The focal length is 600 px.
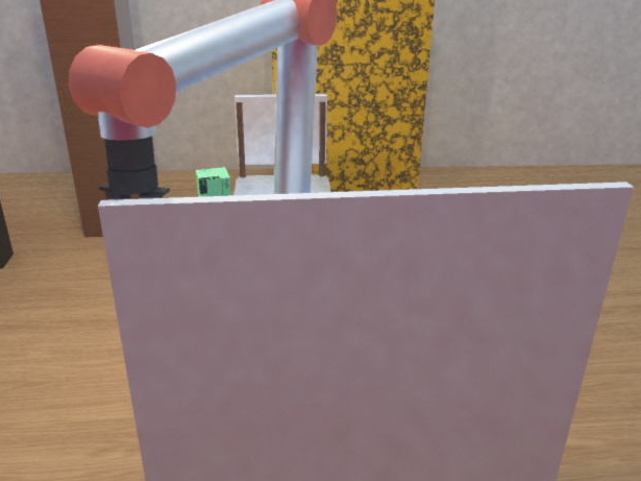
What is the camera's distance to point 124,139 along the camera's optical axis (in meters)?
0.840

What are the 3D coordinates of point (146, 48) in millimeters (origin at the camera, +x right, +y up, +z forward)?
(-254, 280, 863)

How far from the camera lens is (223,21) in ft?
3.186

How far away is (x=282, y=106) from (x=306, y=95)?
5.2 cm

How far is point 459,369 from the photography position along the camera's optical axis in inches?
40.34

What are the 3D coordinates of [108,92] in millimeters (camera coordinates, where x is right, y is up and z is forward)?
(-284, 199, 793)

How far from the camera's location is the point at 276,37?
1041 millimetres

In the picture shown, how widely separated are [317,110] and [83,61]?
196.7 cm

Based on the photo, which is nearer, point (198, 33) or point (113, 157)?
point (113, 157)

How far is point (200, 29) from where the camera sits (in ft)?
3.068

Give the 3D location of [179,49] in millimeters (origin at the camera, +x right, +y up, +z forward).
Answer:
(-210, 285, 883)

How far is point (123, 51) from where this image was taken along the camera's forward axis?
81.3 cm

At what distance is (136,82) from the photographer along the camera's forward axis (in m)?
0.798

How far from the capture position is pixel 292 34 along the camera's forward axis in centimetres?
107.9

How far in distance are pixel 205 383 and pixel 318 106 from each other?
1947 mm

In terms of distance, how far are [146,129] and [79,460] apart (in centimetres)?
145.2

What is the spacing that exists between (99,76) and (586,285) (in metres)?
0.801

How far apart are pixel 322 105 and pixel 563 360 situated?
6.251ft

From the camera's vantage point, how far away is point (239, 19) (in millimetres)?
986
